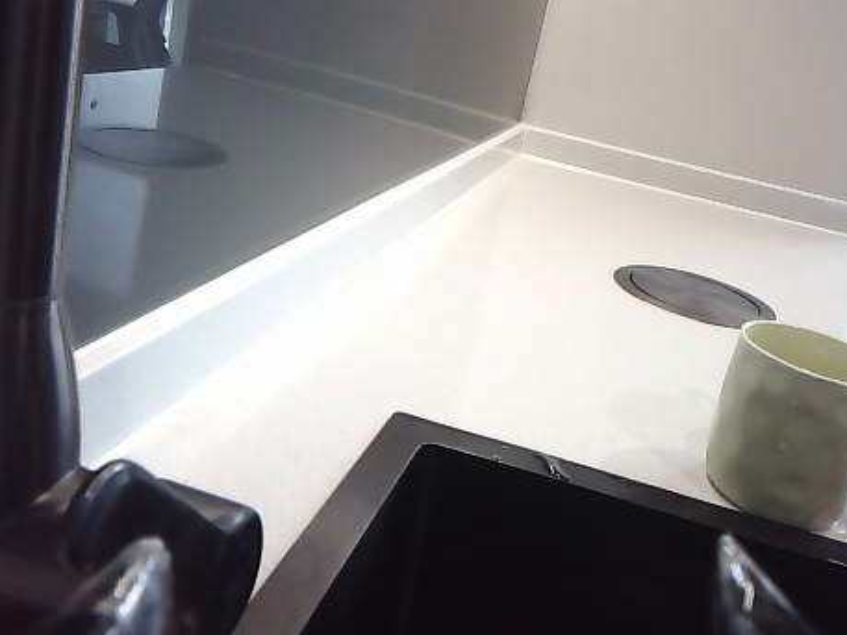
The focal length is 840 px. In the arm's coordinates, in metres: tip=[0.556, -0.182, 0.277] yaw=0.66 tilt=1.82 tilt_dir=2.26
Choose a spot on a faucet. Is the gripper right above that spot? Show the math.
Faucet: pixel (84, 604)
Spot straight below the gripper: below the picture
Offset right in the picture ≈ -0.034 m
Offset up in the picture ≈ -0.011 m, after correcting for the viewing angle (in raw pixels, the point is above the landing spot)
Picture right, in the arm's axes = (cos(yaw), sin(yaw)) = (cos(0.66), sin(0.66)) = (0.790, 0.613)
Picture up, in the arm's axes = (-sin(yaw), cos(yaw)) = (-0.613, 0.790)
Move = offset right × picture right + offset up × picture up = -0.034 × (0.790, 0.613) + (-0.011) × (-0.613, 0.790) = (-0.020, -0.030) m
New position = tip + move = (0.556, -0.182) + (-0.020, -0.030) = (0.536, -0.212) m
Distance to move = √((-0.020)² + (-0.030)²) = 0.036 m
Lined up (within 0.02 m)? 0.036 ≥ 0.02, so no
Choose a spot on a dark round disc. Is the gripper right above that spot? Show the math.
Dark round disc: pixel (145, 147)
Spot straight below the gripper: below the picture
Offset right in the picture ≈ -0.174 m
Offset up in the picture ≈ 0.330 m
Picture right, in the arm's axes = (cos(yaw), sin(yaw)) = (cos(0.66), sin(0.66)) = (0.790, 0.613)
Picture up, in the arm's axes = (-sin(yaw), cos(yaw)) = (-0.613, 0.790)
Move = offset right × picture right + offset up × picture up = -0.174 × (0.790, 0.613) + 0.330 × (-0.613, 0.790) = (-0.340, 0.154) m
New position = tip + move = (0.556, -0.182) + (-0.340, 0.154) = (0.216, -0.028) m
Distance to move = √((-0.340)² + 0.154²) = 0.373 m
Lined up (within 0.02 m)? 0.373 ≥ 0.02, so no
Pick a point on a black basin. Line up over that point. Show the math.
Black basin: pixel (455, 560)
Spot straight below the gripper: below the picture
Offset right in the picture ≈ 0.001 m
Offset up in the picture ≈ 0.327 m
Picture right, in the arm's axes = (cos(yaw), sin(yaw)) = (cos(0.66), sin(0.66)) = (0.790, 0.613)
Picture up, in the arm's axes = (-sin(yaw), cos(yaw)) = (-0.613, 0.790)
Move = offset right × picture right + offset up × picture up = 0.001 × (0.790, 0.613) + 0.327 × (-0.613, 0.790) = (-0.200, 0.259) m
New position = tip + move = (0.556, -0.182) + (-0.200, 0.259) = (0.356, 0.077) m
Distance to move = √((-0.200)² + 0.259²) = 0.327 m
Lined up before moving (within 0.02 m)? 0.327 ≥ 0.02, so no
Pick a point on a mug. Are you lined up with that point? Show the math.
Mug: pixel (805, 397)
Spot straight below the gripper: below the picture
Offset right in the picture ≈ 0.177 m
Offset up in the picture ≈ 0.336 m
Picture right, in the arm's axes = (cos(yaw), sin(yaw)) = (cos(0.66), sin(0.66)) = (0.790, 0.613)
Picture up, in the arm's axes = (-sin(yaw), cos(yaw)) = (-0.613, 0.790)
Move = offset right × picture right + offset up × picture up = 0.177 × (0.790, 0.613) + 0.336 × (-0.613, 0.790) = (-0.066, 0.374) m
New position = tip + move = (0.556, -0.182) + (-0.066, 0.374) = (0.490, 0.192) m
Distance to move = √((-0.066)² + 0.374²) = 0.380 m
Lined up (within 0.02 m)? 0.380 ≥ 0.02, so no
